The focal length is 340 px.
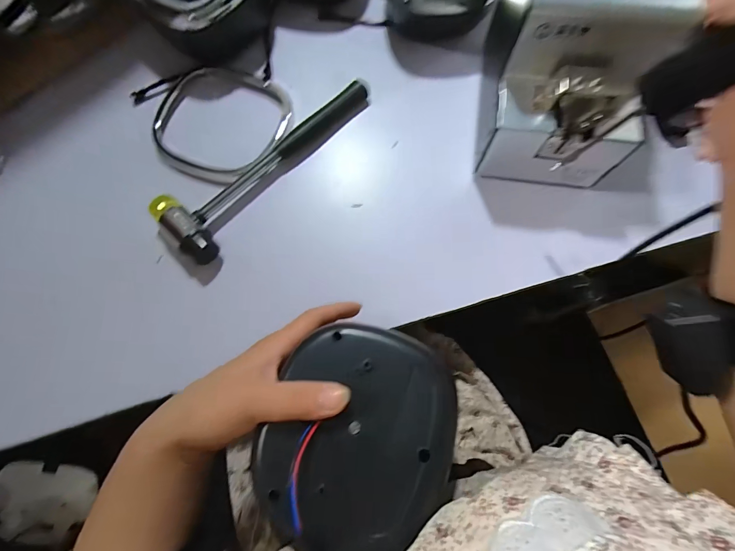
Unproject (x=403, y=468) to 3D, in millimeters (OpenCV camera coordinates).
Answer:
(23, 121, 216)

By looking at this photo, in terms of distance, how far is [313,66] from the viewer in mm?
428

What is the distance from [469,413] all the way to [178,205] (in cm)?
38.0

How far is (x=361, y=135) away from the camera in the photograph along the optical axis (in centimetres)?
42.9

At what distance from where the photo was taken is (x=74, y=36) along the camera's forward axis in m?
0.484

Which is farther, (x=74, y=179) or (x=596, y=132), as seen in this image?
(x=74, y=179)

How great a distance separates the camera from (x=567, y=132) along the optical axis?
0.999 ft

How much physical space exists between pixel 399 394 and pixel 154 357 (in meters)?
0.724

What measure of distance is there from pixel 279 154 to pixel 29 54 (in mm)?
368

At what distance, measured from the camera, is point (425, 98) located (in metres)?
0.428

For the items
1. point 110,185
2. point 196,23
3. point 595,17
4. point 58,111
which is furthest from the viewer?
point 110,185

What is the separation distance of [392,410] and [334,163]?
0.317 metres

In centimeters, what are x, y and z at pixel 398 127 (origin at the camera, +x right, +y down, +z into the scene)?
(4.0, -18.9, 43.8)

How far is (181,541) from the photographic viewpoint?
234 mm

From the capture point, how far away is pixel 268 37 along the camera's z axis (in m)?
0.445

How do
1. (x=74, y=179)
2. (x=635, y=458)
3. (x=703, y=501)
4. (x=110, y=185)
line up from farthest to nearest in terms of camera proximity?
(x=110, y=185) > (x=74, y=179) > (x=635, y=458) > (x=703, y=501)

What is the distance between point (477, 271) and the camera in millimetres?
491

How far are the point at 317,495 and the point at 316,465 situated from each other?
1.6cm

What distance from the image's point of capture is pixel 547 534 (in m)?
0.163

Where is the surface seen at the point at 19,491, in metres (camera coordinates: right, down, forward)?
(-0.468, 0.291, 0.463)

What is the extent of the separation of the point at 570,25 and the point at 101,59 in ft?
2.095

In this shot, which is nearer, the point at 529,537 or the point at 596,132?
the point at 529,537
